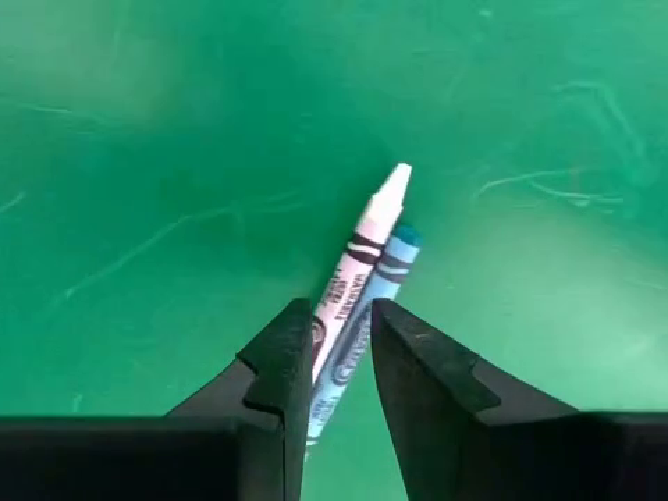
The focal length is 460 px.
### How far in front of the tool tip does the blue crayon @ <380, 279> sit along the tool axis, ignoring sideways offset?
1.5 centimetres

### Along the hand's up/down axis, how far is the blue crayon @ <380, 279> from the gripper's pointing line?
0.5 centimetres up

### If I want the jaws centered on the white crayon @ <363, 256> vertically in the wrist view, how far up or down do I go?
1.2 centimetres up

